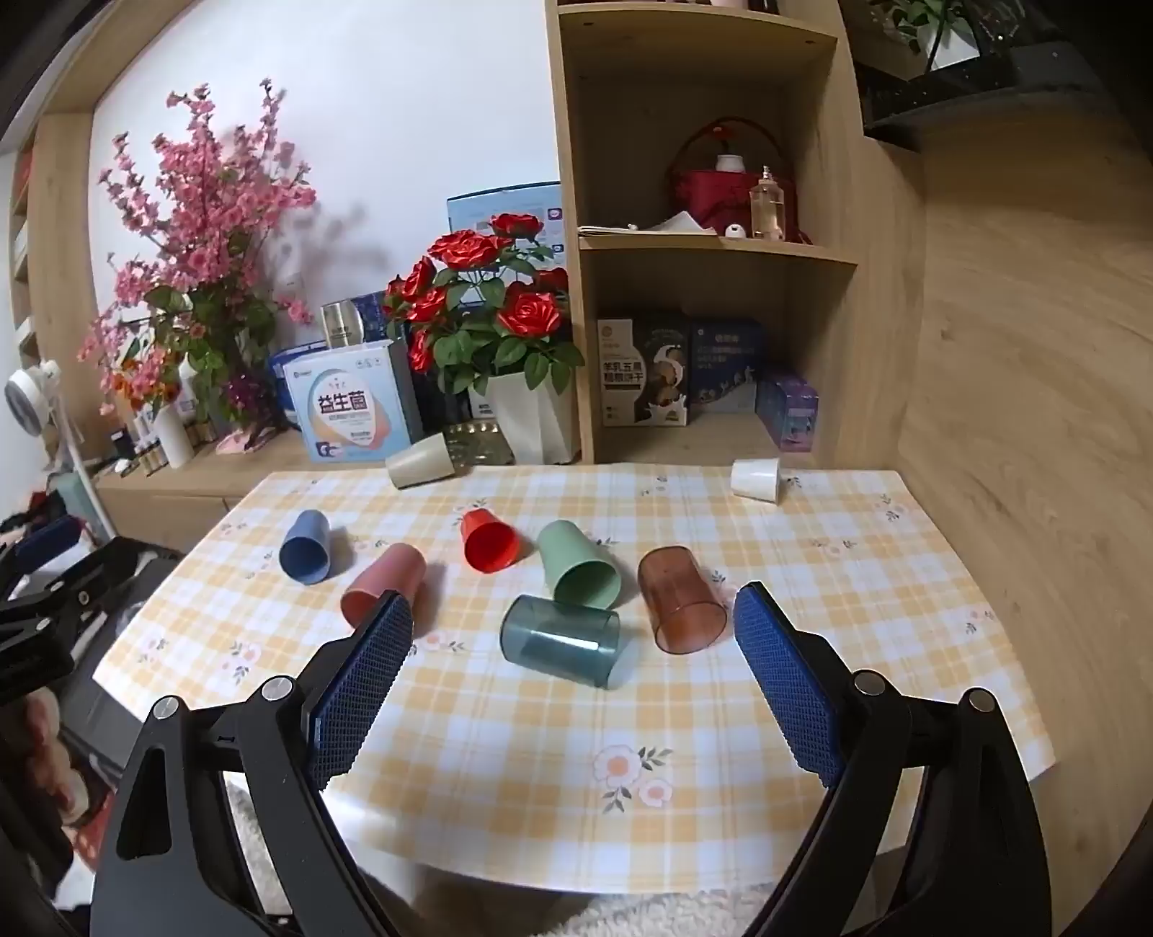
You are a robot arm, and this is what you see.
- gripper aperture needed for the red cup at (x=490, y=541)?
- Approximately 6.6 cm.
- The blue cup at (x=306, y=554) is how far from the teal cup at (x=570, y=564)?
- 37.4 cm or so.
